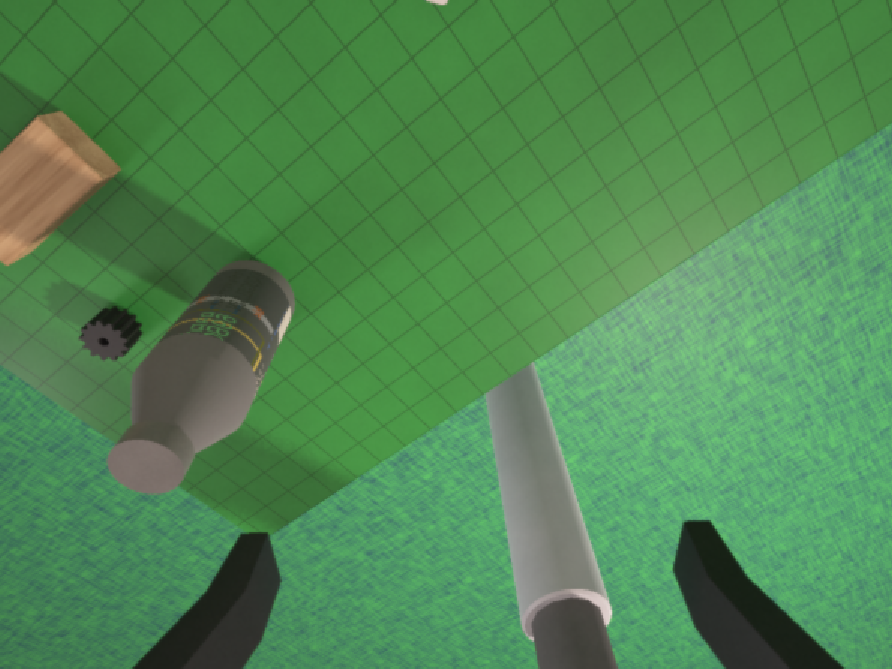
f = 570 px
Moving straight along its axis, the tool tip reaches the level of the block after 23.3cm.
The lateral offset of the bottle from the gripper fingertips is 12.7cm to the left.
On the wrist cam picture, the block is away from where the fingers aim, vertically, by 3.6cm up.
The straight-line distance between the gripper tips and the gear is 33.5cm.
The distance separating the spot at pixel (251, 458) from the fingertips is 36.7cm.
